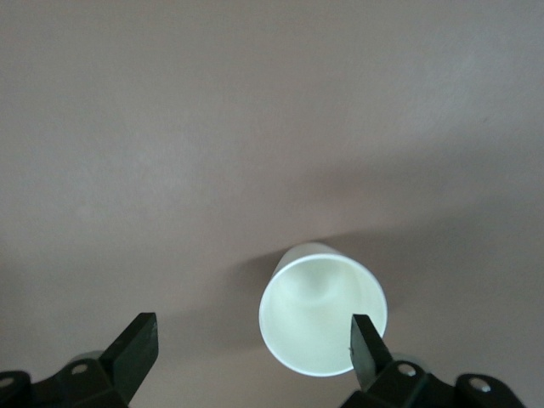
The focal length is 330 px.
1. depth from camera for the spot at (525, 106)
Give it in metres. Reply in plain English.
The z-distance from the camera to the spot at (525, 106) is 0.262 m.
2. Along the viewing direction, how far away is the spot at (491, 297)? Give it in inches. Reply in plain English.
The spot at (491, 297) lies at roughly 11.0 in from the camera.
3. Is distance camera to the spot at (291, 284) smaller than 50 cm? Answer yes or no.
yes
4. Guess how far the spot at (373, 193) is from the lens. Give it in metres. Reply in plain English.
From the viewpoint of this photo, the spot at (373, 193) is 0.272 m away.
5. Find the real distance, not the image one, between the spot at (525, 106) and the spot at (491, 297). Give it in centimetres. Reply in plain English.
Taking depth into account, the spot at (525, 106) and the spot at (491, 297) are 15.9 cm apart.
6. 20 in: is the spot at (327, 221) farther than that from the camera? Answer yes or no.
no
